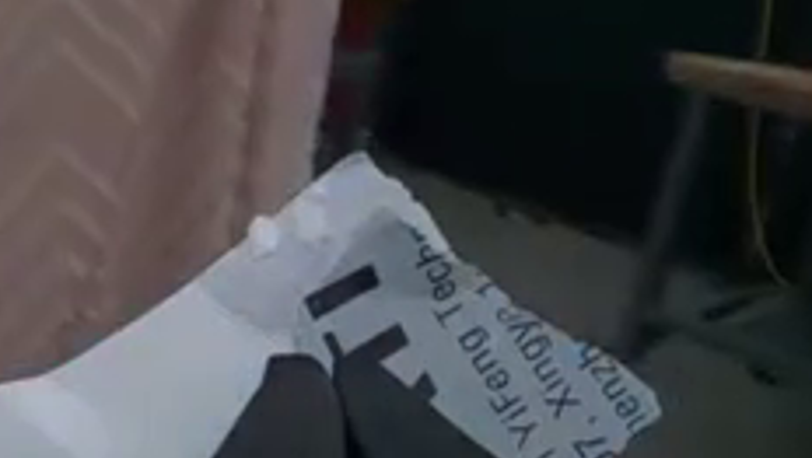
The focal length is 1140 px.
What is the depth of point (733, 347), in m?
3.136
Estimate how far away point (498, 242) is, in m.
4.502
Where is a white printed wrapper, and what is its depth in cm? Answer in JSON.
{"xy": [411, 309], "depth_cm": 11.9}
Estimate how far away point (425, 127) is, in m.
5.260
